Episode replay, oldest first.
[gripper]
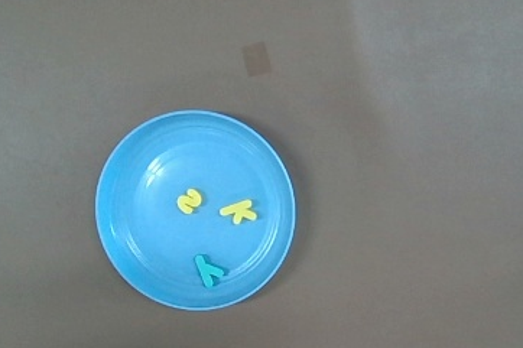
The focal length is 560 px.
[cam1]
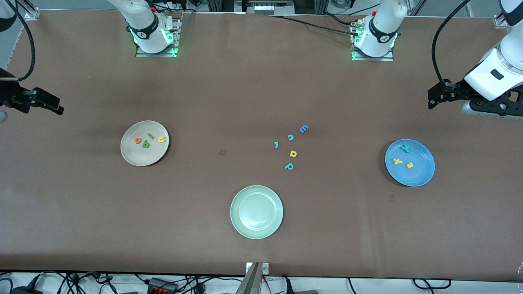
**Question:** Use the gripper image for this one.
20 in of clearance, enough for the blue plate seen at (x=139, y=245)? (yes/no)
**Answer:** yes

